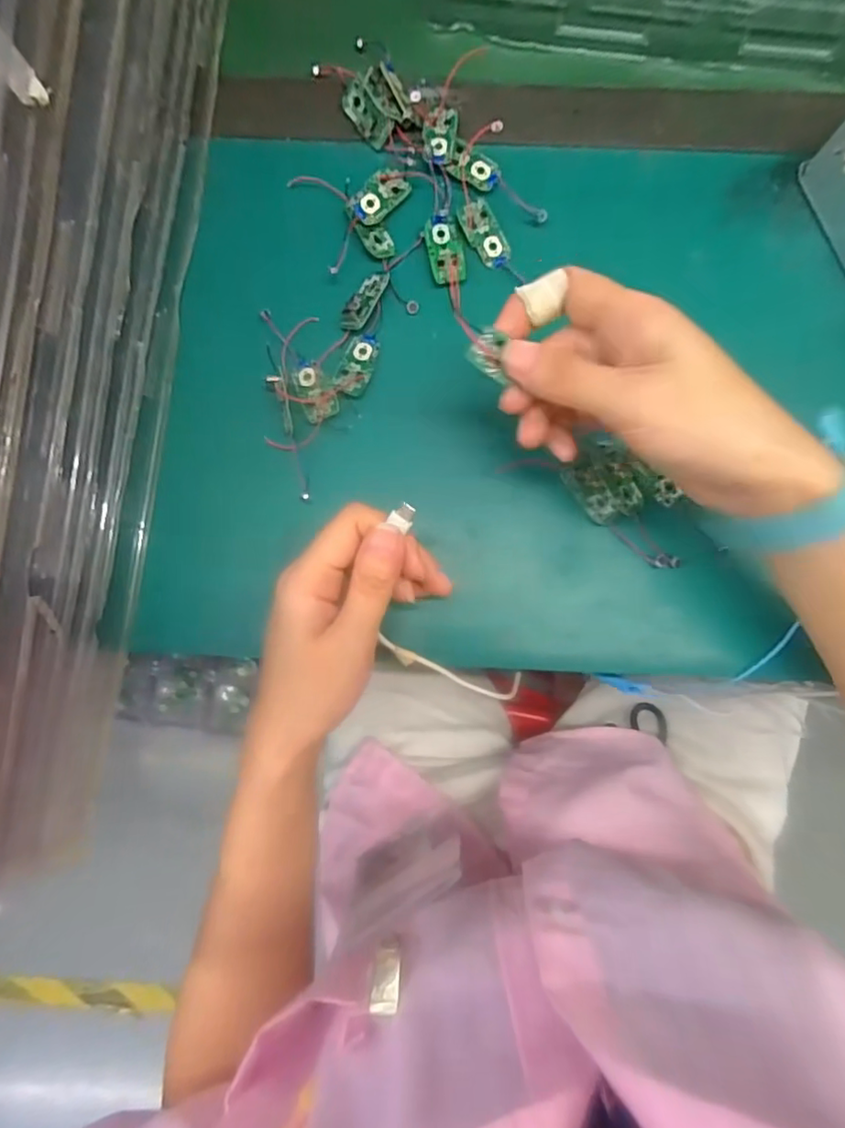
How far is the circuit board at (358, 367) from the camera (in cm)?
32.7
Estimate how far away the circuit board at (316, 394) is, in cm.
32.2
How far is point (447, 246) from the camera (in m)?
0.327
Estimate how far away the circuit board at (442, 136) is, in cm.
33.5
